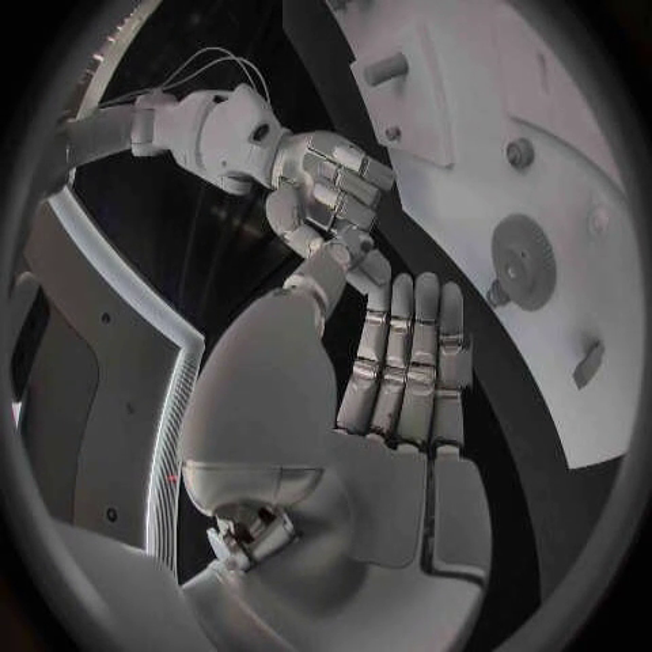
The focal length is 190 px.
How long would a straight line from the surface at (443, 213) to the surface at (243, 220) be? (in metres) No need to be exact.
1.47 m
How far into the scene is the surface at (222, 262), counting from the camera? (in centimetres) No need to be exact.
141 cm
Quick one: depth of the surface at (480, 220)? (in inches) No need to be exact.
5 in
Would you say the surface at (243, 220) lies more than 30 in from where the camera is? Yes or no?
yes
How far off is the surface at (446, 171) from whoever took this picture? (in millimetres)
147 mm
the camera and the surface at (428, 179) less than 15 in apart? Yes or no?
yes
